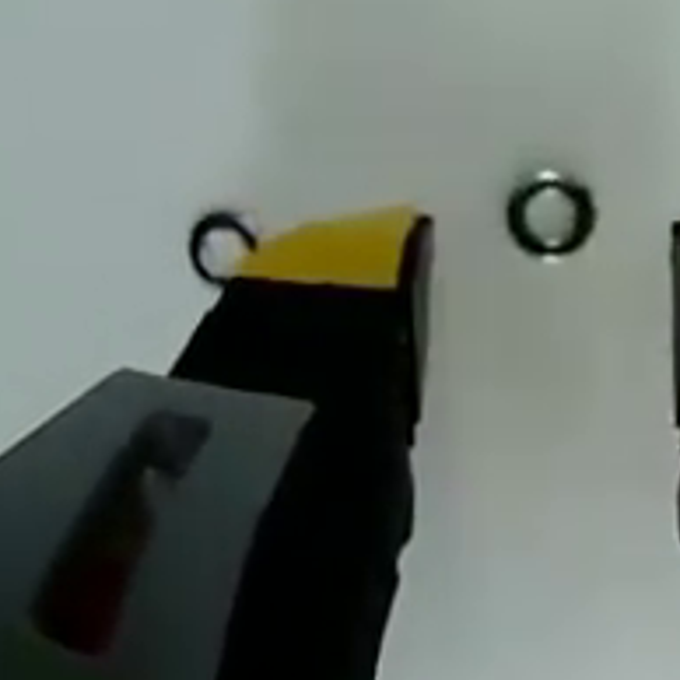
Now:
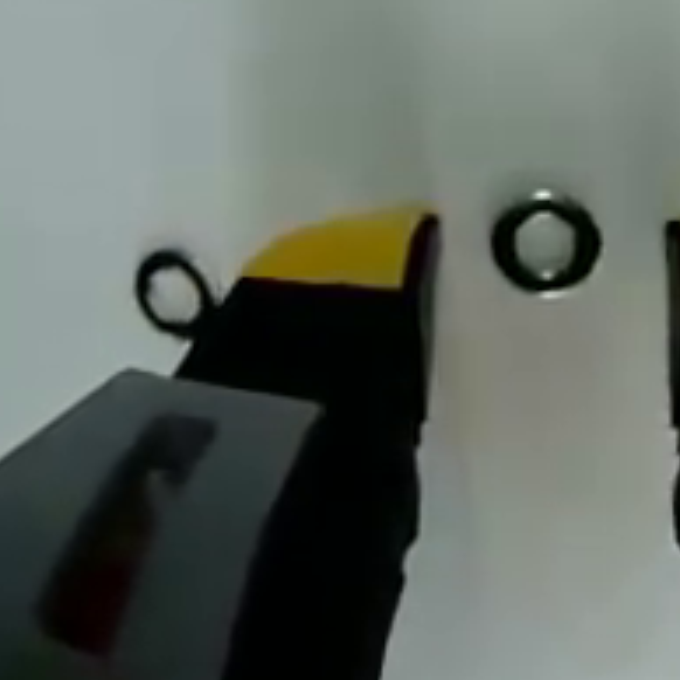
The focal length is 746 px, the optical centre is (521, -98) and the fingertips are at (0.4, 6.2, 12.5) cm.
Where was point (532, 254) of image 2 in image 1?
[539, 224]
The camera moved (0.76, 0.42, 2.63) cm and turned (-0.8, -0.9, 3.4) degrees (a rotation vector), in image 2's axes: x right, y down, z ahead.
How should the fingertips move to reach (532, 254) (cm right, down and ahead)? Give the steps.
In image 1: (539, 224)
Lens distortion: large, but it mostly cancels out here
Without the rotation = (539, 224) rotated by (0.8, 0.9, -3.4) degrees = (569, 210)
Shift in y = 210 − 254 = -44 px
Pixels from centre = 210 − (-98) = 308 px
Depth = (focal length × move down − pixels from centre × move ahead) ÷ shift = (746 × 0.42 − 308 × 2.63) ÷ (-44) = (313.32 − 810.04) ÷ (-44) = -496.72 ÷ (-44) = 11.3 cm
Right of the camera ≈ 0.2 cm
Down from the camera ≈ 5.8 cm
From the fingertips = (right, down, depth) − fingertips = (0.2, 5.8, 11.3) − (0.4, 6.2, 12.5) = (-0.2, -0.4, -1.2) cm
Is that point where the fingertips would close? yes
